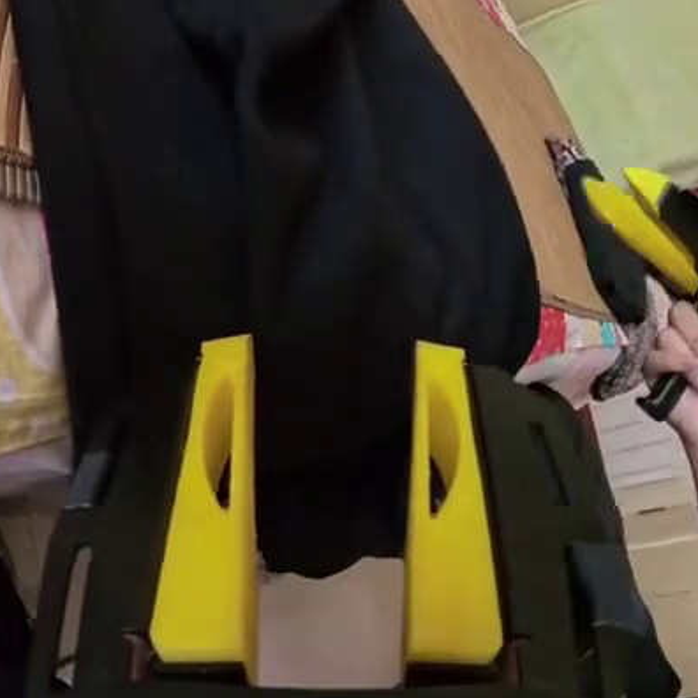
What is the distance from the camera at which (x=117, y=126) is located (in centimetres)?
16.4

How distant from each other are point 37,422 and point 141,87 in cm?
13.8

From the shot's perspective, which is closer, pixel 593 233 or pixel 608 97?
pixel 593 233

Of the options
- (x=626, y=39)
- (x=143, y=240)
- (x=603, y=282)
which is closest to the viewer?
(x=143, y=240)

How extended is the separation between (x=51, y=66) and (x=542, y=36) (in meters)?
2.51

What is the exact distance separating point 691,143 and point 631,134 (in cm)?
26.6

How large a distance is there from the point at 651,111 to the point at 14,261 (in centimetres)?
237.9

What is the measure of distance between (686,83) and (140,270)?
95.91 inches

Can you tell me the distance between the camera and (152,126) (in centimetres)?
17.6

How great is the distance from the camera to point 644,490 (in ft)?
7.43

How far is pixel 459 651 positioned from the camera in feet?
0.20

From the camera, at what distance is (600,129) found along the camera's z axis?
1894 millimetres

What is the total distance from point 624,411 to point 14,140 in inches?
107.59

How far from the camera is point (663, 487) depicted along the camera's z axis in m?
2.20

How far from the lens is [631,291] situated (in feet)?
2.77

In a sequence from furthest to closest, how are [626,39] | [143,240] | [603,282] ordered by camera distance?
[626,39] → [603,282] → [143,240]

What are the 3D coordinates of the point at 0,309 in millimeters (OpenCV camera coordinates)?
(-112, -13, 137)

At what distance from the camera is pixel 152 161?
0.562 feet

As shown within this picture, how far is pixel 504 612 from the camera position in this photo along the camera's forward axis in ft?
0.21

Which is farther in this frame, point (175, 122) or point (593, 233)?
point (593, 233)

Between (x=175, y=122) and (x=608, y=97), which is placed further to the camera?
(x=608, y=97)

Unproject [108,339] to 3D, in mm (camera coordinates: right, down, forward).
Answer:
(-83, -4, 160)

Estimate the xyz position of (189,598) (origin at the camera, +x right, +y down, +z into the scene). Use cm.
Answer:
(-2.3, 3.7, 6.5)
